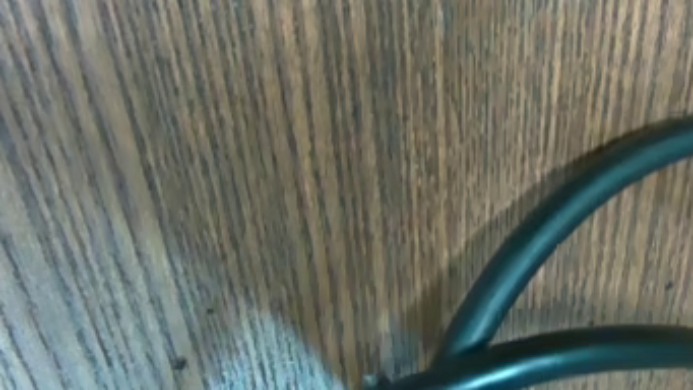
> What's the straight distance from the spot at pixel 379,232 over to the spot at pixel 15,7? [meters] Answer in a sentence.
The Euclidean distance from the spot at pixel 379,232 to the spot at pixel 15,7 measures 0.048 m.
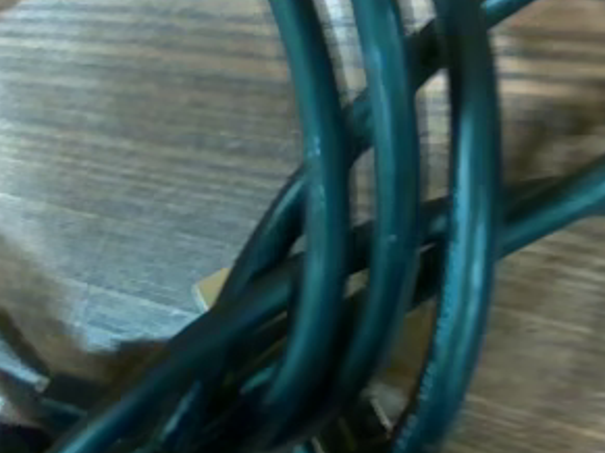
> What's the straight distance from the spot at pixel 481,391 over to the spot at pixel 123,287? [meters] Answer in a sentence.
The Euclidean distance from the spot at pixel 481,391 to the spot at pixel 123,287 measures 0.071 m.
